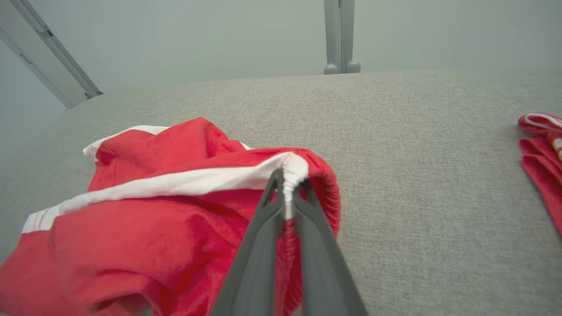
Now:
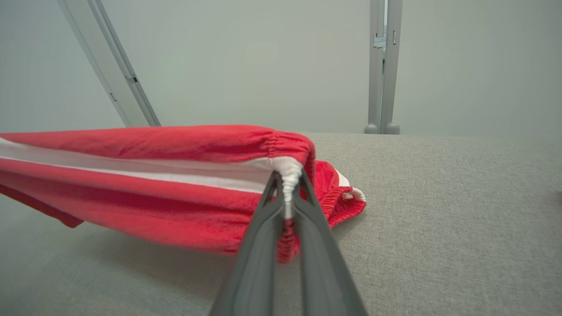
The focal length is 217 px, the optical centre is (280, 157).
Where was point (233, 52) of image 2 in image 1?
out of view
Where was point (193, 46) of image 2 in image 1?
out of view
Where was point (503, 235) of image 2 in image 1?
[449, 181]
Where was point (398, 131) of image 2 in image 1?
[358, 69]
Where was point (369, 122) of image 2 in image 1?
[329, 62]
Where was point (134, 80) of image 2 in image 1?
[48, 33]
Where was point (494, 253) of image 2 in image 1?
[437, 201]
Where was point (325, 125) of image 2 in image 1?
[282, 69]
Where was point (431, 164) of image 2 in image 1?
[381, 104]
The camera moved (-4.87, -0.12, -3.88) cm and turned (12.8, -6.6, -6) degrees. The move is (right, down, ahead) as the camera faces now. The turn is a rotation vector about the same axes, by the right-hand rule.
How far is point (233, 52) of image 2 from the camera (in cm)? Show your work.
Same point in image 1: out of view, so can't triangulate
Depth ≈ 71.1 cm
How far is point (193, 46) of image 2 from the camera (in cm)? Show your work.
Same point in image 1: out of view, so can't triangulate
Depth ≈ 75.0 cm
